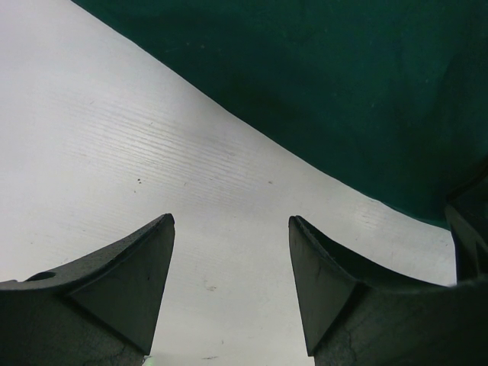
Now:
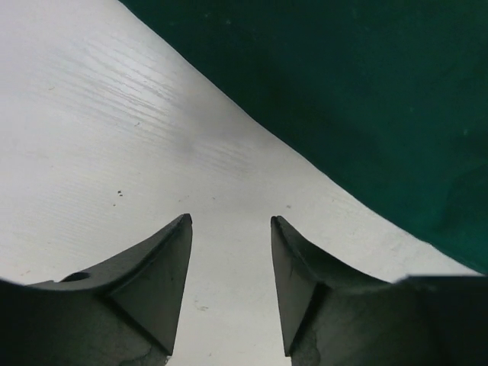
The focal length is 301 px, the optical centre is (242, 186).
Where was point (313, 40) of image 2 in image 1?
[259, 50]
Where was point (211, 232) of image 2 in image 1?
[210, 210]
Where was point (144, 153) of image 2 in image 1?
[154, 146]
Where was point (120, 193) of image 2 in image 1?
[139, 180]
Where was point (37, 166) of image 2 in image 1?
[77, 165]
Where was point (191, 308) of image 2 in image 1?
[201, 288]
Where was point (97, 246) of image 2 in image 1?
[121, 231]
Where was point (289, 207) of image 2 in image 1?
[268, 181]
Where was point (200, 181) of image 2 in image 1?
[196, 165]
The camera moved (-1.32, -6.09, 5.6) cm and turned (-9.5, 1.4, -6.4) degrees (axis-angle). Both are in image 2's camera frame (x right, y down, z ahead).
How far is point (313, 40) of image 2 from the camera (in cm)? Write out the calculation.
In image 1: (259, 50)
Lens distortion: small
Without the rotation = (259, 50) rotated by (9.5, -1.4, 6.4) degrees = (272, -12)
Parallax in y = -12 - 40 = -52 px
Pixels from centre = -12 - 186 = -198 px
Depth = (focal length · move down - pixels from centre · move ahead) / parallax = (301 · (-6.09) - (-198) · 5.6) / (-52) = (-1833.09 - (-1108.8)) / (-52) = -724.29 / (-52) = 13.9 cm
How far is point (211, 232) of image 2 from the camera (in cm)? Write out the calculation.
In image 1: (210, 210)
Lens distortion: small
Without the rotation = (210, 210) rotated by (9.5, -1.4, 6.4) degrees = (203, 156)
Parallax in y = 156 - 232 = -76 px
Pixels from centre = 156 - 186 = -30 px
Depth = (focal length · move down - pixels from centre · move ahead) / parallax = (301 · (-6.09) - (-30) · 5.6) / (-76) = (-1833.09 - (-168)) / (-76) = -1665.09 / (-76) = 21.9 cm
